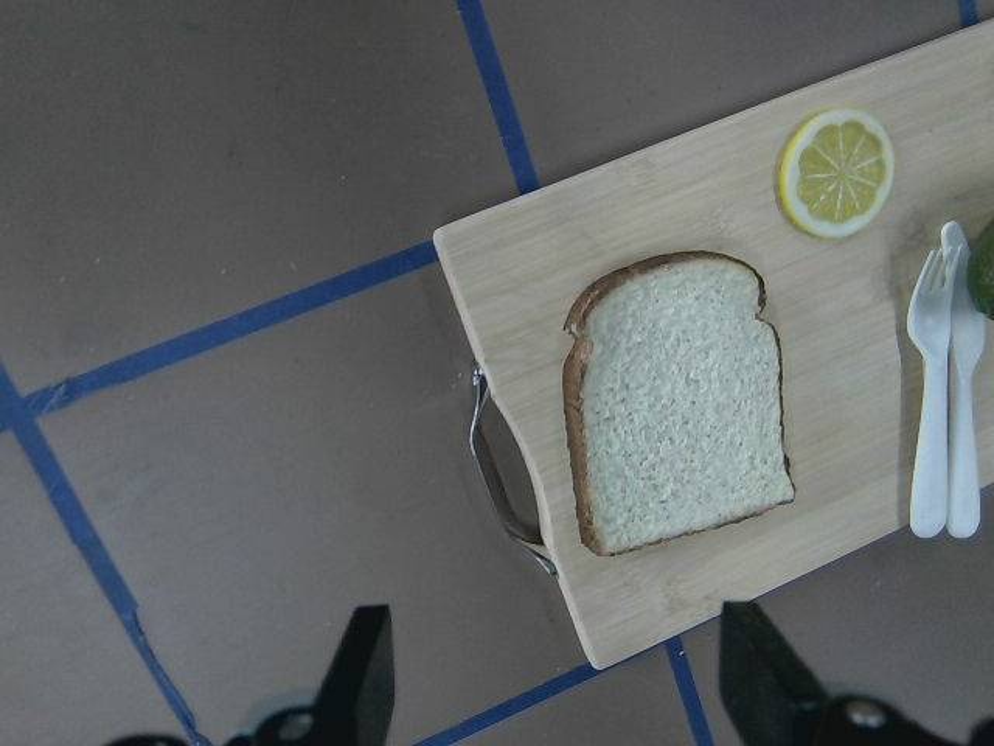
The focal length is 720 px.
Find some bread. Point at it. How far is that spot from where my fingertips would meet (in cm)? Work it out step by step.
Where the fingertips would meet: pixel (553, 633), depth ≈ 16.0 cm
Bread: pixel (671, 372), depth ≈ 33.1 cm
Ahead = object depth - fingertip depth = 33.1 - 16.0 = 17.1 cm
Right of the fingertips ≈ 6.7 cm
Down from the fingertips ≈ -5.8 cm
Straight-line distance = √(ahead² + right² + down²) = √(17.1² + 6.7² + (-5.8)²) = 19.3 cm
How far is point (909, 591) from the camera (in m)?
0.42
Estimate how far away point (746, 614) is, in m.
0.14
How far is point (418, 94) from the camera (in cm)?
30.5
